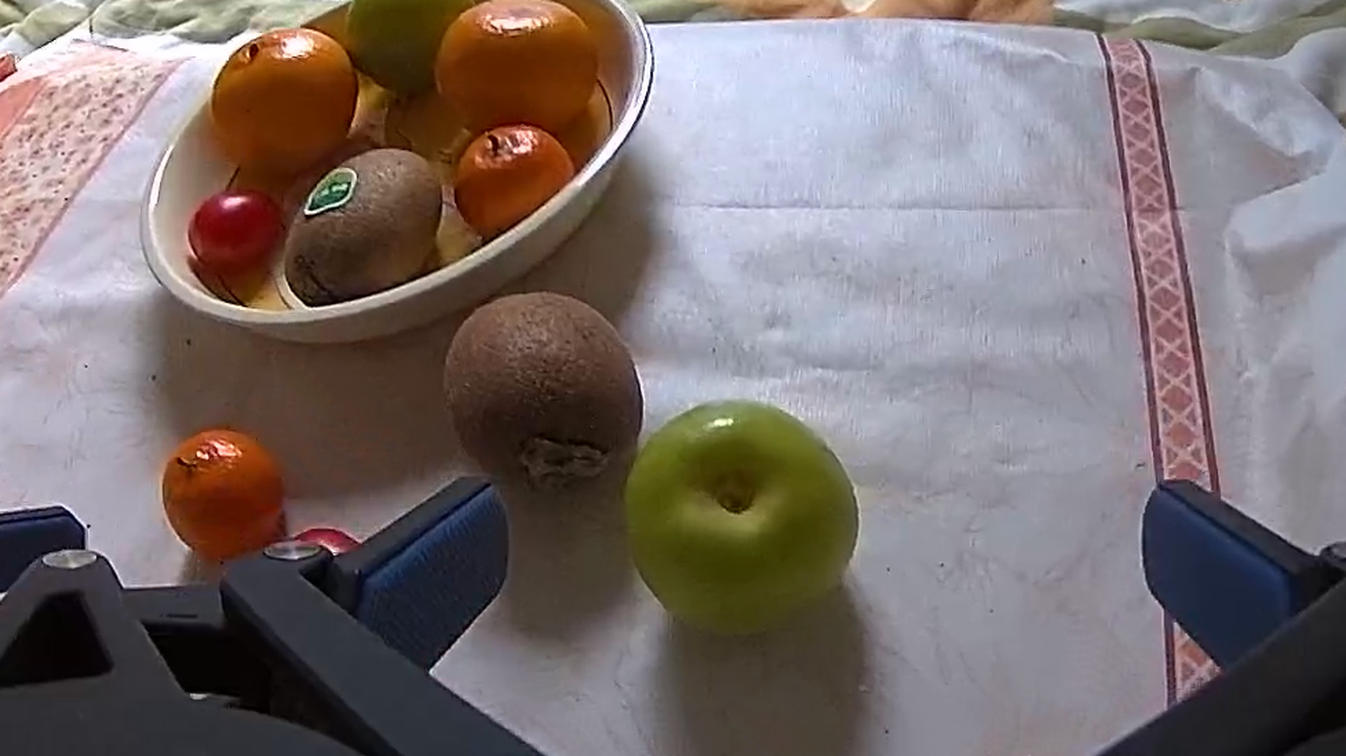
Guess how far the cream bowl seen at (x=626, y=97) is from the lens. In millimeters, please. 335 millimeters.
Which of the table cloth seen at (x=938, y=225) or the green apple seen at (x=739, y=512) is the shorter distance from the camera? The green apple.
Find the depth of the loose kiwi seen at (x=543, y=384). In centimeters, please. 24.3 centimeters.
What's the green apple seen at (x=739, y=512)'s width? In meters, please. 0.050 meters.
